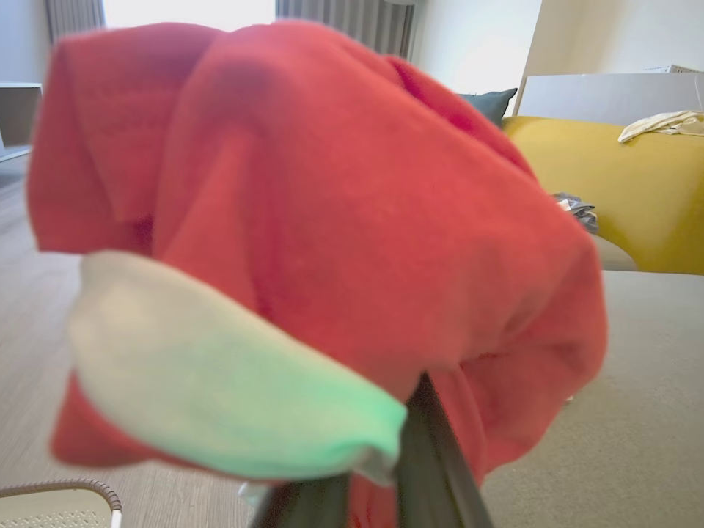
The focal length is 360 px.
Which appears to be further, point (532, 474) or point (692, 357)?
point (692, 357)

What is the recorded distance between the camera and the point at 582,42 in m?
1.773

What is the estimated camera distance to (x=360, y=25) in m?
3.256

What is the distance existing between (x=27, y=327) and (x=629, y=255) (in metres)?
1.529

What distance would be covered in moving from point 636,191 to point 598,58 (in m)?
1.209

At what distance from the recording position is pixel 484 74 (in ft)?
7.205

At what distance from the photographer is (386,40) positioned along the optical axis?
10.933 ft

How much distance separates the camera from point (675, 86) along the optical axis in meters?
1.042

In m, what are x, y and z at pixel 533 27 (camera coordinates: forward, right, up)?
(1.801, 0.936, 1.221)

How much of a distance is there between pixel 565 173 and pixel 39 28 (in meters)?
3.709

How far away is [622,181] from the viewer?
3.143 feet

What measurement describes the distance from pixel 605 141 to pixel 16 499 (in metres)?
1.421

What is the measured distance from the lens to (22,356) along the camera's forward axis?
0.829 m

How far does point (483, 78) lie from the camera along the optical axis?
2.196m

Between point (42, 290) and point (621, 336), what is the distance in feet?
4.568

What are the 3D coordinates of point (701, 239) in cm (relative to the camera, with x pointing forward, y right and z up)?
(86.4, 89.4, 6.3)

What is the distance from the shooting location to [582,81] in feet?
4.400

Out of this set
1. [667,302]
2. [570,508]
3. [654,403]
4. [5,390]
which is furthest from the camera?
[5,390]

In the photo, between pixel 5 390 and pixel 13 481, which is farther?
pixel 5 390

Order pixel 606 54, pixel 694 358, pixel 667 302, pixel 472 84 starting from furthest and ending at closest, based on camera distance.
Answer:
pixel 472 84 > pixel 606 54 > pixel 667 302 > pixel 694 358

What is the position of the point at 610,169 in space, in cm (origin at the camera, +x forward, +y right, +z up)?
(99.2, 73.9, 26.9)

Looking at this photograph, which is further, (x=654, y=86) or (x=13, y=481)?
(x=654, y=86)

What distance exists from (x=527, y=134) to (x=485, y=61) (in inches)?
45.71
